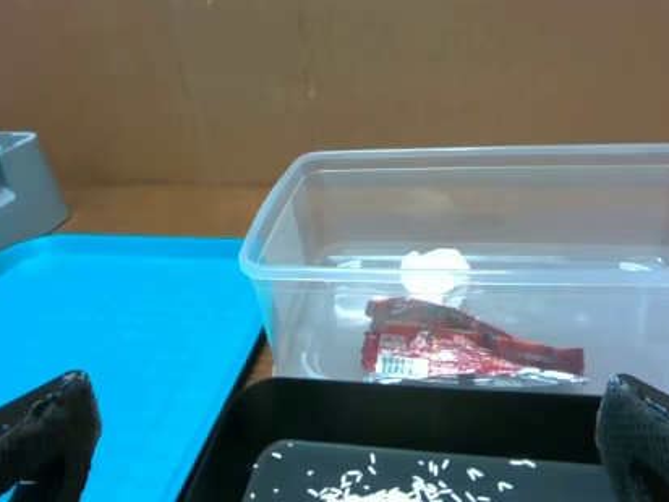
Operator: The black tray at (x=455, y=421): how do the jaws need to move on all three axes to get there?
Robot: It's 5.9 centimetres to the right, 15.0 centimetres down and 13.7 centimetres forward.
